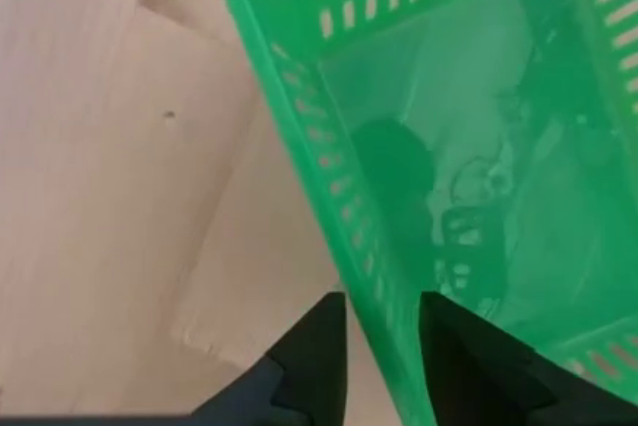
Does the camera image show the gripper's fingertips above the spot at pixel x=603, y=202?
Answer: No.
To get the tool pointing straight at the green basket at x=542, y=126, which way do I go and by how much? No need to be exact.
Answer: 6 cm right and 4 cm up, then it's aligned.
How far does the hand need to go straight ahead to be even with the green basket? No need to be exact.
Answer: Around 6 cm forward.
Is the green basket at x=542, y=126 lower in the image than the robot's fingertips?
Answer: No.
